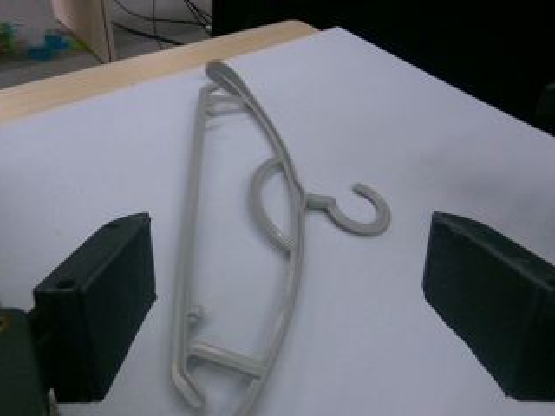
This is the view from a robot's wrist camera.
### From the camera's point of view, which is nearer: the spot at (373,137) or the spot at (19,179)?
the spot at (19,179)

### Guess how far the spot at (476,368) is from the lens.
27 cm

### Can you tell how much farther the camera is from the spot at (184,28) than from the spot at (380,118)?
148 cm

### The spot at (146,347) and the spot at (375,227): how much farther off is the second one?
11 cm

